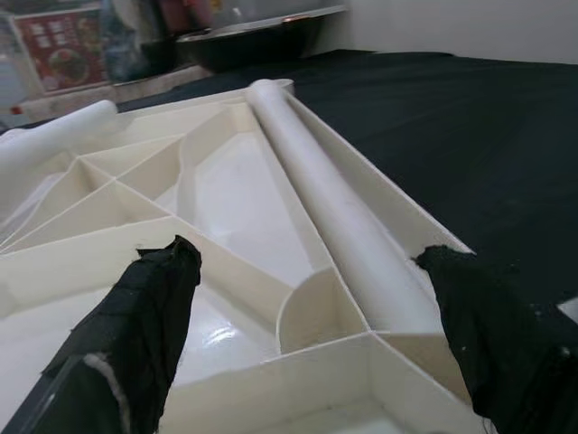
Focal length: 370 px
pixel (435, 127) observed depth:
14.4 inches.
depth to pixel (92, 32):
36.2 inches.
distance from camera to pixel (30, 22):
34.6 inches.
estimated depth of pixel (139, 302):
2.6 inches.
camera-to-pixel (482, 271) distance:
3.1 inches.
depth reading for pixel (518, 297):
2.7 inches.
